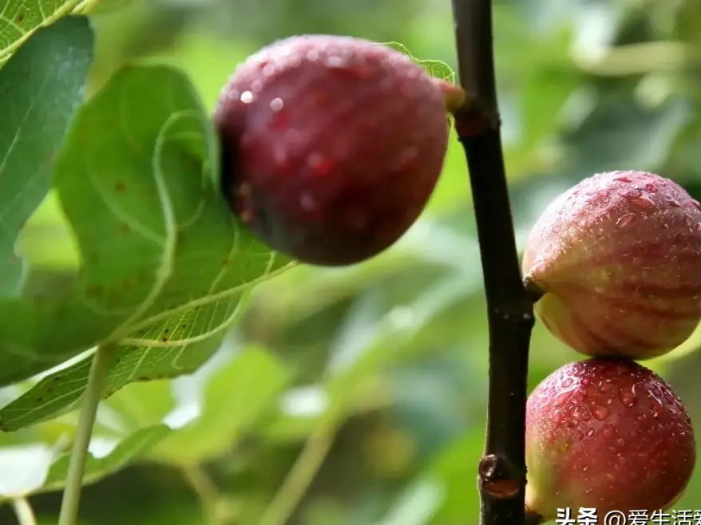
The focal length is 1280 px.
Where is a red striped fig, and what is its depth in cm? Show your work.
Location: (330, 146)
Edge pixels: (223, 187), (449, 97)
Span in pixels = sqrt((449 - 223)**2 + (187 - 97)**2) = 243 px
Physical span ~ 5.0 cm
Depth = focal length * physical span / span in pixels = 1280 * 5.0 / 243 = 26.3 cm
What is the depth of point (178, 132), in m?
0.27
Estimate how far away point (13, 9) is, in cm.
32.9
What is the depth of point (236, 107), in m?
0.27
